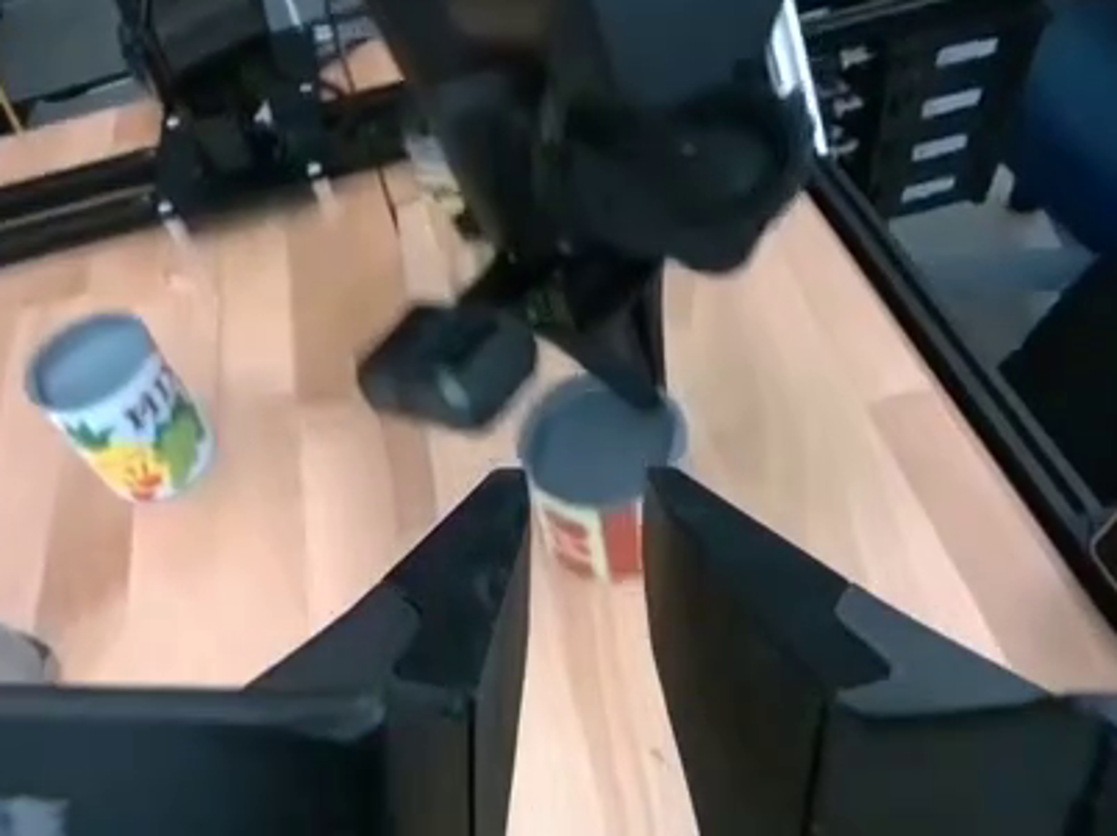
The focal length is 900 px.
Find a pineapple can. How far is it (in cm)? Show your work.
Position in the image: (104, 381)
Opposite edges: (62, 331), (190, 484)
Apparent span = sqrt((190 - 62)^2 + (484 - 331)^2) = 199 px
True span: about 10.3 cm
Depth = focal length * true span / apparent span = 900 * 10.3 / 199 = 46.6 cm
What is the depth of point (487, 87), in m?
0.254
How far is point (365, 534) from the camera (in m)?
0.452
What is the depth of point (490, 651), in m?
0.064
